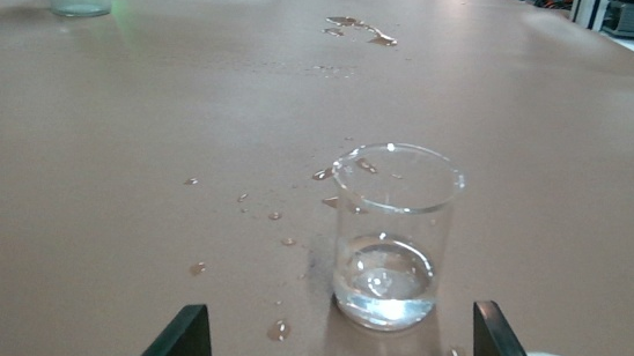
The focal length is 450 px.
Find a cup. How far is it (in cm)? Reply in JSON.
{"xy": [414, 219], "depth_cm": 19.6}
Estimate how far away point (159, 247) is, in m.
0.21
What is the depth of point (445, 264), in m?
0.22
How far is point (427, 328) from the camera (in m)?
0.19
